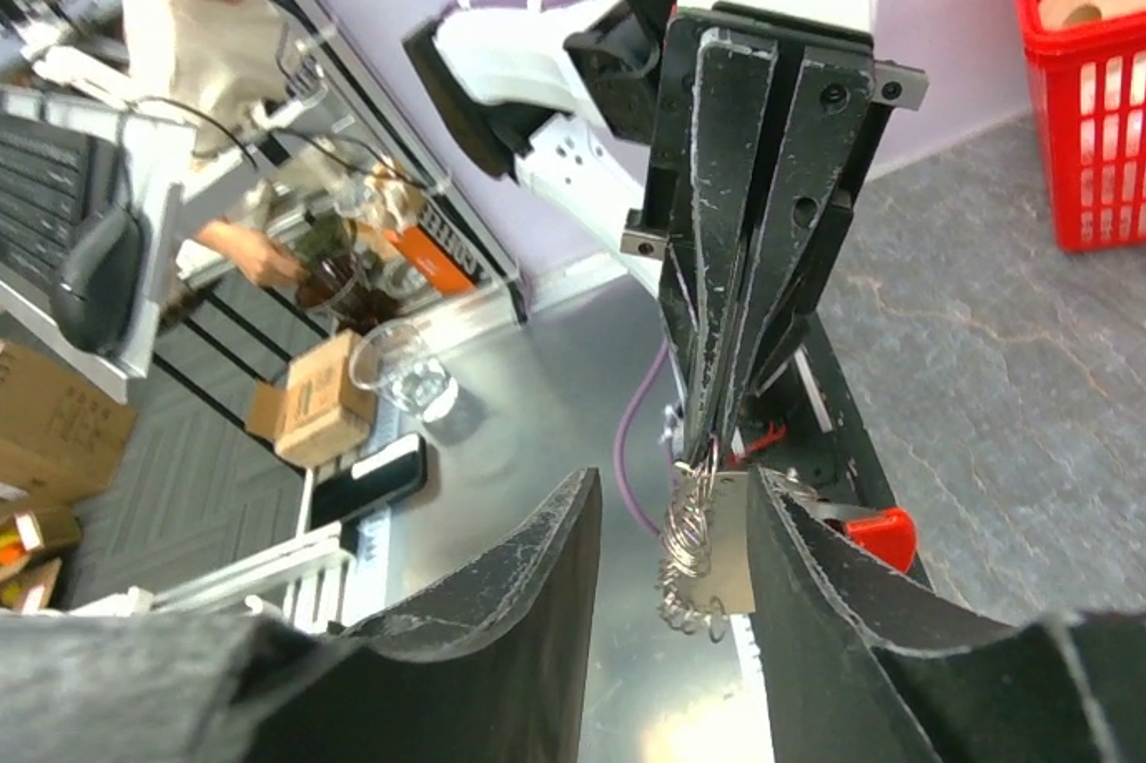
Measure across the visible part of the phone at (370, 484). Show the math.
True span: about 15.4 cm
Endpoints: (309, 518), (427, 454)
Apparent span = sqrt((427 - 309)^2 + (518 - 454)^2) = 134 px
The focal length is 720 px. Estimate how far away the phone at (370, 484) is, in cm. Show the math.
Depth = focal length * true span / apparent span = 720 * 15.4 / 134 = 82.7 cm
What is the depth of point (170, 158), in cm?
47.7
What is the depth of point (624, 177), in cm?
54.8
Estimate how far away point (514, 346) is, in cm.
84.6
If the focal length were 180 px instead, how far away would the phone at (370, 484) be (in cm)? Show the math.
Depth = focal length * true span / apparent span = 180 * 15.4 / 134 = 20.7 cm
